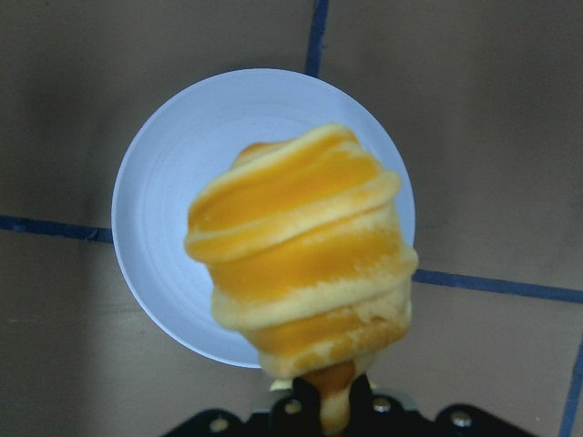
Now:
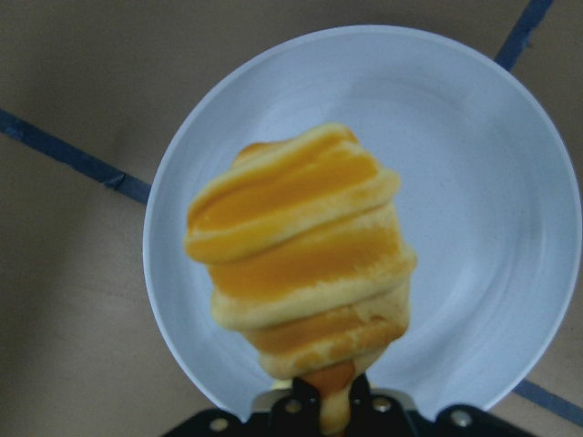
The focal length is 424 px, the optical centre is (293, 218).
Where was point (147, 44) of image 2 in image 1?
[82, 141]
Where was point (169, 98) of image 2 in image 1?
[108, 169]
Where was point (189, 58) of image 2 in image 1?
[111, 139]
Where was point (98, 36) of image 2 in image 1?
[50, 148]
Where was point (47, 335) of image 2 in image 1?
[86, 356]
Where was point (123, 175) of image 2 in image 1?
[97, 229]
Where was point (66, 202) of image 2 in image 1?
[67, 261]
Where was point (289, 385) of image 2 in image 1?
on the gripper
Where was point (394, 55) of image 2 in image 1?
[232, 90]
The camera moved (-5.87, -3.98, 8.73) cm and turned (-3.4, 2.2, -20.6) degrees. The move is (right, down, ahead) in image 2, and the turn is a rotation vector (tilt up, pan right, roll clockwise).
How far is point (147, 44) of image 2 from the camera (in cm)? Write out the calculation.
Same point in image 1: (82, 141)
Lens distortion: small
Without the rotation = (82, 141) rotated by (3.4, -2.2, 20.6) degrees = (105, 38)
Disparity in x = 105 - 147 = -42 px
Pixels from centre = 105 - 293 = -188 px
Depth = (focal length · move right - pixels from centre · move ahead) / disparity = (424 · (-5.87) - (-188) · 8.73) / (-42) = (-2488.88 - (-1641.24)) / (-42) = -847.64 / (-42) = 20.2 cm
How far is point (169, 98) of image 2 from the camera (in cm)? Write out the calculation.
Same point in image 1: (108, 169)
Lens distortion: small
Without the rotation = (108, 169) rotated by (3.4, -2.2, 20.6) degrees = (121, 76)
Disparity in x = 121 - 169 = -48 px
Pixels from centre = 121 - 293 = -172 px
Depth = (focal length · move right - pixels from centre · move ahead) / disparity = (424 · (-5.87) - (-172) · 8.73) / (-48) = (-2488.88 - (-1501.56)) / (-48) = -987.32 / (-48) = 20.6 cm
